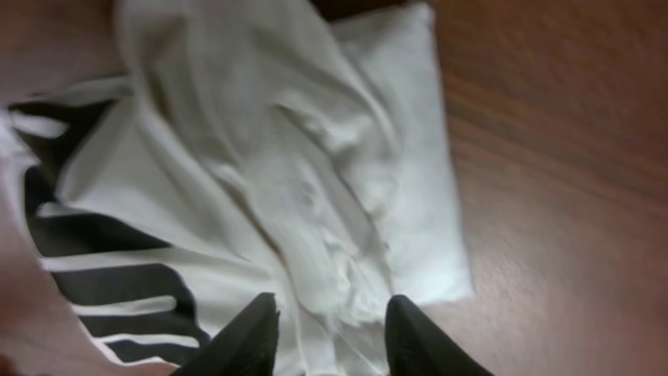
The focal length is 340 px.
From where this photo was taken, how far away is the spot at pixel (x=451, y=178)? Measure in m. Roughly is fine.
approx. 0.19 m
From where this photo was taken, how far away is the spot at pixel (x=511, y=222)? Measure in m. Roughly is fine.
approx. 0.20 m
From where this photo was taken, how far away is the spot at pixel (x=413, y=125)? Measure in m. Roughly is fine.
approx. 0.18 m
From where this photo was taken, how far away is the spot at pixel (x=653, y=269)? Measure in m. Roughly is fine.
approx. 0.20 m
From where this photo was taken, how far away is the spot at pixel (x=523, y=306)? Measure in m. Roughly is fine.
approx. 0.22 m
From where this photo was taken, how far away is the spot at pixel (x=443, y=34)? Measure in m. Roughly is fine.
approx. 0.17 m
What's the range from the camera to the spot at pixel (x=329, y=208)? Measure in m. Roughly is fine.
approx. 0.19 m
